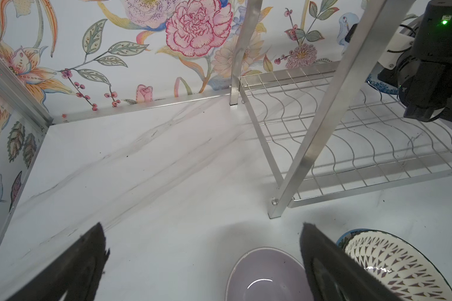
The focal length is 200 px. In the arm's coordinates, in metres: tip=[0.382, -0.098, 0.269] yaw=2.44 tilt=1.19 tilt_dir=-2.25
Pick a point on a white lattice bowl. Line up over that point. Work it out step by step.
White lattice bowl: pixel (391, 259)
Where the gripper would land: (212, 288)
Offset right in the image ≈ 0.242 m
Offset up in the image ≈ 0.022 m
Image right, in the arm's axes = (cos(yaw), sin(yaw)) = (cos(2.44), sin(2.44)) = (-0.764, 0.645)
Image up, in the arm's axes = (-sin(yaw), cos(yaw)) = (-0.645, -0.764)
Move = offset right * image right + offset up * image up = 0.242 * (-0.764, 0.645) + 0.022 * (-0.645, -0.764) = (-0.199, 0.139) m
New position = tip + move = (0.382, -0.098) + (-0.199, 0.139) = (0.183, 0.041) m
Distance to move = sqrt((-0.199)^2 + 0.139^2) = 0.243 m
Lined up to begin with (within 0.02 m)? 0.243 >= 0.02, so no
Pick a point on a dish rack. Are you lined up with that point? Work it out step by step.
Dish rack: pixel (325, 110)
Where the gripper would land: (212, 288)
Offset right in the image ≈ 0.099 m
Offset up in the image ≈ 0.087 m
Image right, in the arm's axes = (cos(yaw), sin(yaw)) = (cos(2.44), sin(2.44)) = (-0.764, 0.645)
Image up, in the arm's axes = (-sin(yaw), cos(yaw)) = (-0.645, -0.764)
Move = offset right * image right + offset up * image up = 0.099 * (-0.764, 0.645) + 0.087 * (-0.645, -0.764) = (-0.132, -0.003) m
New position = tip + move = (0.382, -0.098) + (-0.132, -0.003) = (0.250, -0.101) m
Distance to move = sqrt((-0.132)^2 + (-0.003)^2) = 0.132 m
Lined up (within 0.02 m)? 0.132 >= 0.02, so no
